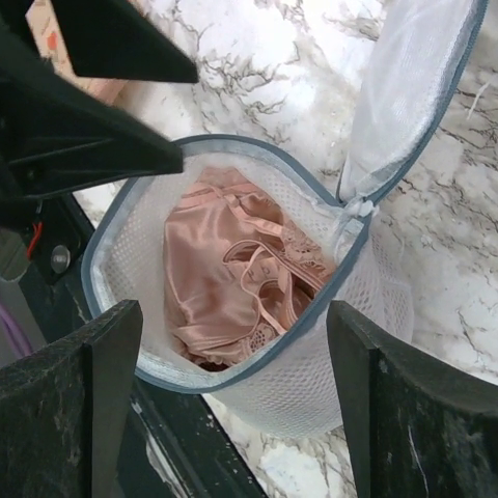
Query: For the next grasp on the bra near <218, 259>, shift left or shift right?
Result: The bra near <218, 259>? left.
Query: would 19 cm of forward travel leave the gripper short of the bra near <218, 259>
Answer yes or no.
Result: No.
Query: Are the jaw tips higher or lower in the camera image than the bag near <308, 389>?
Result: In the camera image, the jaw tips appear higher than the bag near <308, 389>.
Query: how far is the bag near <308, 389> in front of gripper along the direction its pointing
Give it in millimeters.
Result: Approximately 10 mm.
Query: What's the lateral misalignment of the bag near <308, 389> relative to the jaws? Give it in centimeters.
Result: That's 3.5 cm to the right.
